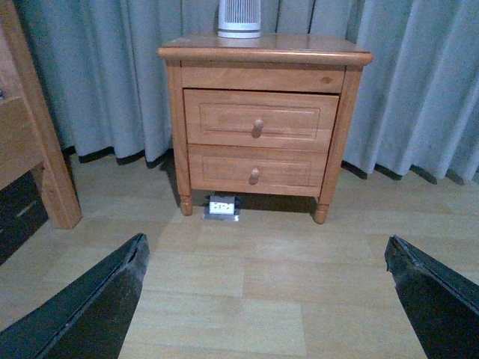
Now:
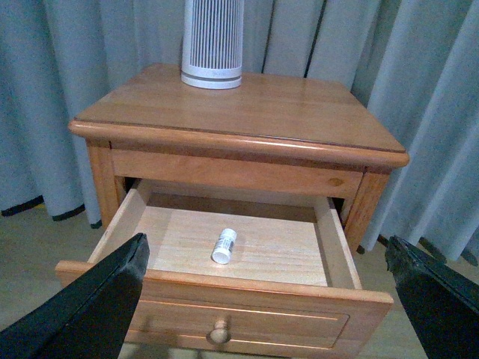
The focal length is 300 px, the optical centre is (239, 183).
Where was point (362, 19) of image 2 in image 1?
out of view
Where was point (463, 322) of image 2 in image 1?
on the gripper
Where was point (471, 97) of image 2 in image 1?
out of view
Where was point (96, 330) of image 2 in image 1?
on the gripper
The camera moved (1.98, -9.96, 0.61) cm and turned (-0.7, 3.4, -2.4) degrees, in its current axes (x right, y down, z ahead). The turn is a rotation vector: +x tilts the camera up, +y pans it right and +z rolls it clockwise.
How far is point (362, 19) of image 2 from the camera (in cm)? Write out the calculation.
Match in image 1: out of view, so can't triangulate
Estimated depth: about 66.2 cm
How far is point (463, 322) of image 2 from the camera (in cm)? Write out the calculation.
Match in image 1: it moves with the camera, so can't triangulate
Estimated depth: about 7.1 cm
